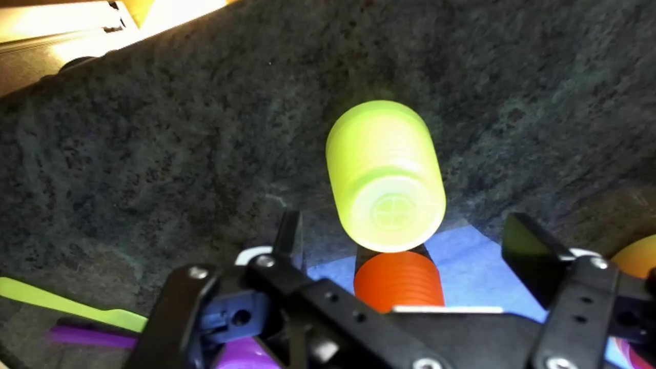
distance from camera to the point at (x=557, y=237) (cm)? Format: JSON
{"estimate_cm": 30.4}
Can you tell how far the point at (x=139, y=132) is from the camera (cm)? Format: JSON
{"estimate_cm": 26.7}
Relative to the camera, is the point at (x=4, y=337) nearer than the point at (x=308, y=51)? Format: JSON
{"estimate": false}
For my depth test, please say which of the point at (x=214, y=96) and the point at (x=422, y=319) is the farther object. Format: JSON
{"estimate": "point at (x=214, y=96)"}
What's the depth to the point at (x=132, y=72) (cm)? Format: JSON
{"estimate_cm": 24.7}
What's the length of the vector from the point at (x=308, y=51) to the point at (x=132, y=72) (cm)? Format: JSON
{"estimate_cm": 11.7}
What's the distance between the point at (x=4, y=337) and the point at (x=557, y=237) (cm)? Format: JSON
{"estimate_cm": 52.0}
